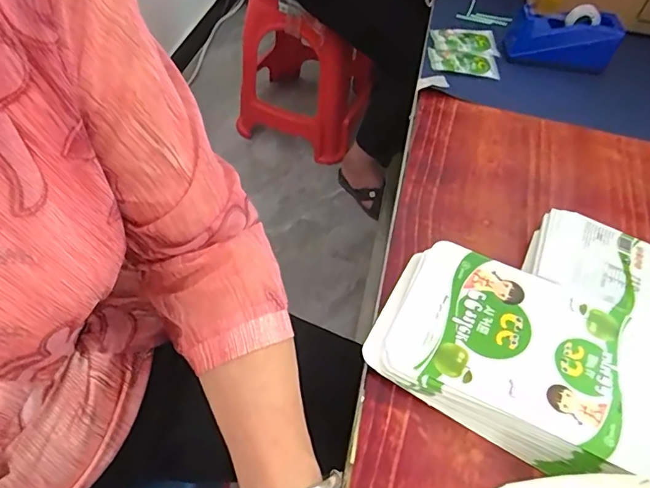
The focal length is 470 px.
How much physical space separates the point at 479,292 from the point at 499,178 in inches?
7.76

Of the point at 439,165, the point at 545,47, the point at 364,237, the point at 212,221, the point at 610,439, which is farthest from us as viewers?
the point at 364,237

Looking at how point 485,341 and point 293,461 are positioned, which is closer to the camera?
point 293,461

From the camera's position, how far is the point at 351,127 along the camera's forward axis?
1.281 m

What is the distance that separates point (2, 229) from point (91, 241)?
0.158ft

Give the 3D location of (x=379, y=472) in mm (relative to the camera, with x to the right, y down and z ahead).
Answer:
(43, 178, 367)

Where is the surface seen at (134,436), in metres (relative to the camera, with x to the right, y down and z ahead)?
(-0.169, 0.171, 0.417)

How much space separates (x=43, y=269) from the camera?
8.57 inches

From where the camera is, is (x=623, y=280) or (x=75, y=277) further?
(x=623, y=280)

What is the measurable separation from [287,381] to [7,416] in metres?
0.151

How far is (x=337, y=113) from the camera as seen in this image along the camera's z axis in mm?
1287

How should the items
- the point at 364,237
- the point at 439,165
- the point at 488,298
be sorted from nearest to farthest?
the point at 488,298, the point at 439,165, the point at 364,237

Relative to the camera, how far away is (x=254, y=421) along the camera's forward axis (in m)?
0.279

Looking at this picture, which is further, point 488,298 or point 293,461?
point 488,298

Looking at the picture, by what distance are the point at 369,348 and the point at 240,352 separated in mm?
150

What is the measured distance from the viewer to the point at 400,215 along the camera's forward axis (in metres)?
0.525

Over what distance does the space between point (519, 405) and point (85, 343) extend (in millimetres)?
331

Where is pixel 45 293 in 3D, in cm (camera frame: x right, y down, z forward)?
(-13.4, 2.4, 22.5)

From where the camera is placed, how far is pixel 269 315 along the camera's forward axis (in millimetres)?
306

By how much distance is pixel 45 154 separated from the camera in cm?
21.1

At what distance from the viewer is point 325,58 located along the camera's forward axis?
45.09 inches

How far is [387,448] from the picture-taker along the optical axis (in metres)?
0.377

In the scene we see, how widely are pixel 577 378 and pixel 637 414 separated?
68mm
